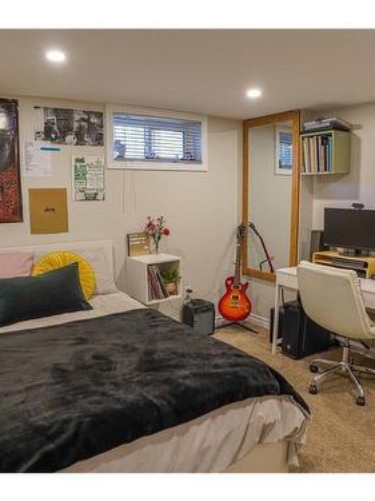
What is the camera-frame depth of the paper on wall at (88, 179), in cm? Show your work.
Opposite edges: (88, 156), (88, 201)
Real size across the view ≈ 37.6 cm
Size in the image = 201 − 156 = 45 px
Focal length ≈ 400 px
Depth = focal length × real size ÷ size in the image = 400 × 37.6 ÷ 45 = 334.2 cm
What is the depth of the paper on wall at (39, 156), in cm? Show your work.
Opposite edges: (36, 141), (36, 177)
Real size across the view ≈ 28.2 cm
Size in the image = 177 − 141 = 36 px
Depth = focal length × real size ÷ size in the image = 400 × 28.2 ÷ 36 = 313.3 cm
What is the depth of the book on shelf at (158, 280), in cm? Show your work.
Opposite edges: (152, 265), (160, 299)
Real size across the view ≈ 30.6 cm
Size in the image = √((160 − 152)² + (299 − 265)²) = 35 px
Depth = focal length × real size ÷ size in the image = 400 × 30.6 ÷ 35 = 349.7 cm
